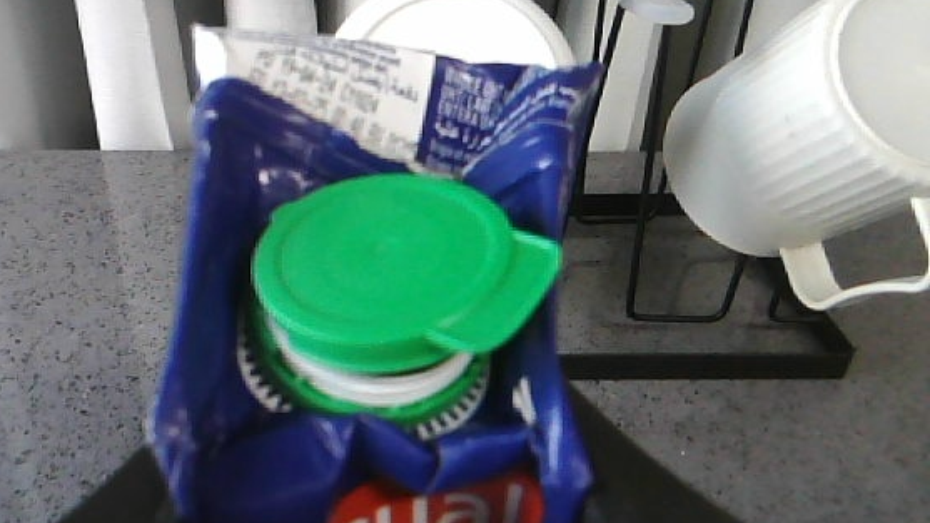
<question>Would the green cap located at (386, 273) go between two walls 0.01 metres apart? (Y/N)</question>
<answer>N</answer>
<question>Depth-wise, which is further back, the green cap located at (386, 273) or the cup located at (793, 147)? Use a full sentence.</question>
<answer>Out of the green cap located at (386, 273) and the cup located at (793, 147), the one further from the camera is the cup.</answer>
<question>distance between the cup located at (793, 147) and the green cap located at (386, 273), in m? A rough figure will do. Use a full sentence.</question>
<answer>The Euclidean distance from the cup located at (793, 147) to the green cap located at (386, 273) measures 0.23 metres.</answer>
